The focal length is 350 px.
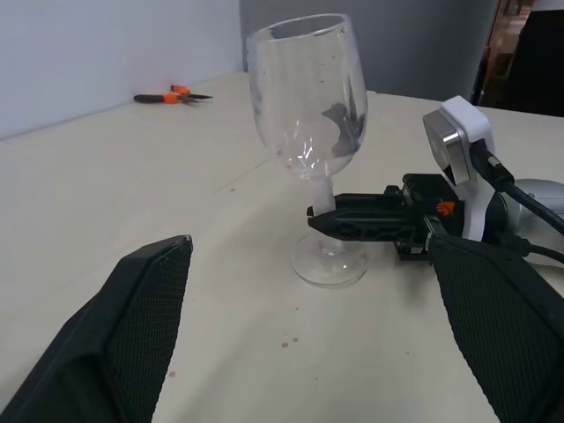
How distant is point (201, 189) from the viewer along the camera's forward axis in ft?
1.23

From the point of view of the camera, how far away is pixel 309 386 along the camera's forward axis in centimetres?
19.6

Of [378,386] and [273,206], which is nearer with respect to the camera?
[378,386]

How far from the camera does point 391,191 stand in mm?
276

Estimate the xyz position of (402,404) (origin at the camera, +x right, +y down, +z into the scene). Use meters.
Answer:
(0.065, 0.104, 0.185)

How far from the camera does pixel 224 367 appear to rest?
20.6 cm

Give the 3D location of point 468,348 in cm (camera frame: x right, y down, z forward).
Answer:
(4.5, 3.3, 8.3)

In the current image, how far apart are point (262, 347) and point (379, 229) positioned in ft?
0.37

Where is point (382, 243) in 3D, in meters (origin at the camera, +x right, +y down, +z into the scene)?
(0.085, 0.026, 0.289)

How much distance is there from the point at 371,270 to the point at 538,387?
0.673 feet

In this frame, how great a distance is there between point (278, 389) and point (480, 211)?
0.16m

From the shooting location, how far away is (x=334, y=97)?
191 millimetres

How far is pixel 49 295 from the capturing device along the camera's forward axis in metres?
0.25

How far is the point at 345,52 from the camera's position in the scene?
0.18 meters

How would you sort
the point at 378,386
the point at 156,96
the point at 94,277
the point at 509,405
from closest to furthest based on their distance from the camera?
the point at 509,405 → the point at 378,386 → the point at 94,277 → the point at 156,96

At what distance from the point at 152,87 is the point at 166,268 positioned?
704 millimetres

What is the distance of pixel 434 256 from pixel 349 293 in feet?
0.52

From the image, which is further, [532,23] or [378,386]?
[532,23]

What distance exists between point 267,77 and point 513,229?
0.19 m

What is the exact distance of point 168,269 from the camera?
84 millimetres

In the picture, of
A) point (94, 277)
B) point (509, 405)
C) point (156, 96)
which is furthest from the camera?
point (156, 96)

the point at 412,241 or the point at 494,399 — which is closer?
the point at 494,399

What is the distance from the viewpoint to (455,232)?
0.764 feet
